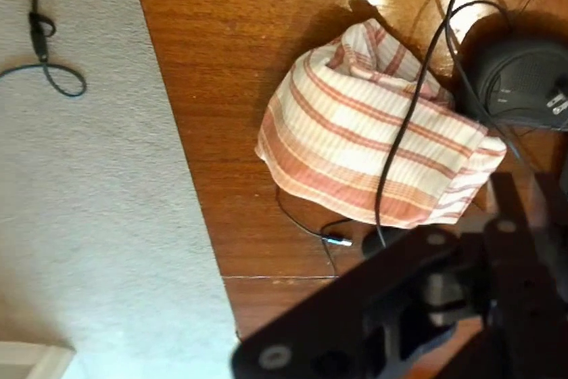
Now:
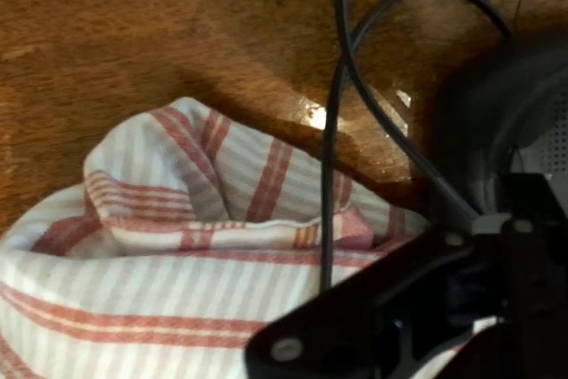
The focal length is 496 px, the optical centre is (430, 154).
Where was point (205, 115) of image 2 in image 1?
[378, 28]
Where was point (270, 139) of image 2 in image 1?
[398, 43]
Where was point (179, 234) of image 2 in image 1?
[371, 74]
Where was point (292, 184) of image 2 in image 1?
[403, 65]
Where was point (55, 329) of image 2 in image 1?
[328, 95]
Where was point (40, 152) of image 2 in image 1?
[303, 22]
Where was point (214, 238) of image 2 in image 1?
[380, 79]
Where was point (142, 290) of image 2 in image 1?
[357, 90]
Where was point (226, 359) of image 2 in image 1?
[373, 123]
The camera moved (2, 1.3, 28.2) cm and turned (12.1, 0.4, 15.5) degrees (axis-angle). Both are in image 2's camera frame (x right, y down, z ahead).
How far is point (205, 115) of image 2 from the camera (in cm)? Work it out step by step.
Match in image 1: (378, 28)
Lens distortion: small
Without the rotation = (378, 28) rotated by (-12.1, -0.4, -15.5) degrees = (359, 152)
Disparity in x = 359 - 205 = 154 px
Pixels from centre = 359 - 430 = -71 px
Depth = (focal length * move right - pixels from centre * move ahead) / disparity = (496 * 2 - (-71) * 28.2) / 154 = (992 - (-2002.2)) / 154 = 2994.2 / 154 = 19.4 cm
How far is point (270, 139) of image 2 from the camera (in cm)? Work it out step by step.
Match in image 1: (398, 43)
Lens distortion: small
Without the rotation = (398, 43) rotated by (-12.1, -0.4, -15.5) degrees = (381, 161)
Disparity in x = 381 - 270 = 111 px
Pixels from centre = 381 - 430 = -49 px
Depth = (focal length * move right - pixels from centre * move ahead) / disparity = (496 * 2 - (-49) * 28.2) / 111 = (992 - (-1381.8)) / 111 = 2373.8 / 111 = 21.4 cm
